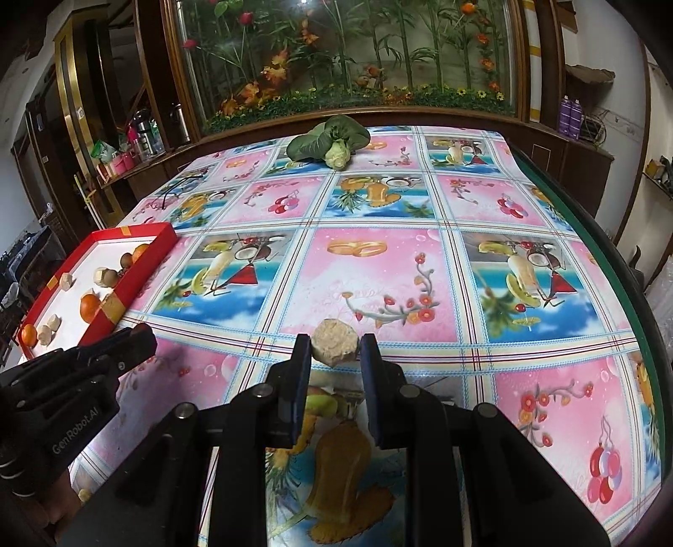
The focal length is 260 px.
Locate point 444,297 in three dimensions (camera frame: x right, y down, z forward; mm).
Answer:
(81, 15, 176)

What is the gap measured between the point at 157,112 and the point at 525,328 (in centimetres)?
182.4

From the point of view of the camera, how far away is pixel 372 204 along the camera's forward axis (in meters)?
0.284

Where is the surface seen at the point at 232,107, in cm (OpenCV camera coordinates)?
(-54.5, -92.0, 110.5)

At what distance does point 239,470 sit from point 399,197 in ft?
0.988

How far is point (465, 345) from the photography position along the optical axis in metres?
0.146

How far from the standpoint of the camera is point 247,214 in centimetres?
31.3

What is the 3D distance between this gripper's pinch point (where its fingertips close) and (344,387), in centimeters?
2.9

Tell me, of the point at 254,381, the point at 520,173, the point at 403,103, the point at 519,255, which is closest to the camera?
the point at 254,381

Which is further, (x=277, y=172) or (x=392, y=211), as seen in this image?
(x=277, y=172)

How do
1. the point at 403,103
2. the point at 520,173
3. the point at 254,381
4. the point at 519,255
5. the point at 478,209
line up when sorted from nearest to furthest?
the point at 254,381
the point at 519,255
the point at 478,209
the point at 520,173
the point at 403,103

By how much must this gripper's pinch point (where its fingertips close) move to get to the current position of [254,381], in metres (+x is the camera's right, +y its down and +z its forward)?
(-0.051, 0.029, 0.019)

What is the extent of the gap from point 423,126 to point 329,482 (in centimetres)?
56.0

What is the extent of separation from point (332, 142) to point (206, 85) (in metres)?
1.308

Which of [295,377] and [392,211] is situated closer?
[295,377]

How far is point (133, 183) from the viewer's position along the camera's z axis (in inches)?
49.27

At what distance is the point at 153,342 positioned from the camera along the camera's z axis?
14.2 centimetres

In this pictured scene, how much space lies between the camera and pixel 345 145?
1.264 feet

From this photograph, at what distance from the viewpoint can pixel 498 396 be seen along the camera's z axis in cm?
11.6

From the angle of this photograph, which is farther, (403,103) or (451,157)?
(403,103)

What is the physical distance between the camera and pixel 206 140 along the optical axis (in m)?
1.171

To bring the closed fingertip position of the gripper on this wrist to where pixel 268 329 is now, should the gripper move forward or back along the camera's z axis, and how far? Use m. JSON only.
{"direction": "forward", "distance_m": 0.048}

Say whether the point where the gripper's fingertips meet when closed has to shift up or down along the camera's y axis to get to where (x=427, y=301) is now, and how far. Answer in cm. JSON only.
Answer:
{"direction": "up", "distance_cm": 2.0}

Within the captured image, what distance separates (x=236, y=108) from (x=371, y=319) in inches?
56.36

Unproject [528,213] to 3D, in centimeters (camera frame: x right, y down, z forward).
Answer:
(23.7, -7.8, 24.2)

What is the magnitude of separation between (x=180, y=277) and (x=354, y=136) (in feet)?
1.092

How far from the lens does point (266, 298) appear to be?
0.655 feet
